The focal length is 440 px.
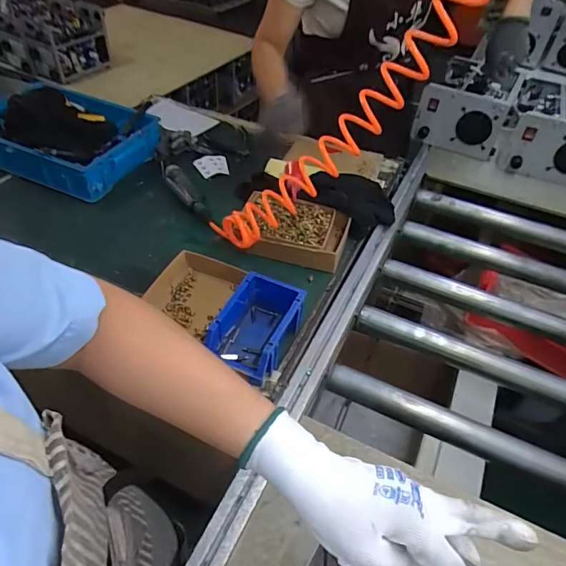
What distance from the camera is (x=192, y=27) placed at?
2.37 m

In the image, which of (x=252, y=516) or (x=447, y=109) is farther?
(x=447, y=109)

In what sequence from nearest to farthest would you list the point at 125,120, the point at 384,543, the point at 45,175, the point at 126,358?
the point at 384,543 < the point at 126,358 < the point at 45,175 < the point at 125,120

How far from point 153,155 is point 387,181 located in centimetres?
59.7

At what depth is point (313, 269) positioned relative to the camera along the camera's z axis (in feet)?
2.76

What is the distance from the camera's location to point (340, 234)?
0.90m

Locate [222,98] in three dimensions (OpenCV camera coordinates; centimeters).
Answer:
(-34.6, -103.9, 250.1)

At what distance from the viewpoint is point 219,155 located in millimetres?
1140

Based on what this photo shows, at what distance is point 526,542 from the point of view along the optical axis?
29.9 cm

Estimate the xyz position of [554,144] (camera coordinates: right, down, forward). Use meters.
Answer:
(0.699, -0.356, 1.159)

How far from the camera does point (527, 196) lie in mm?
1196

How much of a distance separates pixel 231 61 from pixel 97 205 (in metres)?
1.67

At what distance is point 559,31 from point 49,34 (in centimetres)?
220.2

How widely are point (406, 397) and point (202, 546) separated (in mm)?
365

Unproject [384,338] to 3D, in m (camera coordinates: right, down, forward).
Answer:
(0.300, 0.164, 1.292)

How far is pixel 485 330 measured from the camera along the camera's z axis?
1.07 metres

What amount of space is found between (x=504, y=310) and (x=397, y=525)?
0.69 m

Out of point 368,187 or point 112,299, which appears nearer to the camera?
point 112,299

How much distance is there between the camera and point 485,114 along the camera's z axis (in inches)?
47.79

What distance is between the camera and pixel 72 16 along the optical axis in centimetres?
198.3

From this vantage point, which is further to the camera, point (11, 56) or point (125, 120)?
point (11, 56)

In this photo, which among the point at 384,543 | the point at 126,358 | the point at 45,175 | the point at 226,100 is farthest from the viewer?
the point at 226,100

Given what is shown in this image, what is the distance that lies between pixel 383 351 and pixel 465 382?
1.144ft
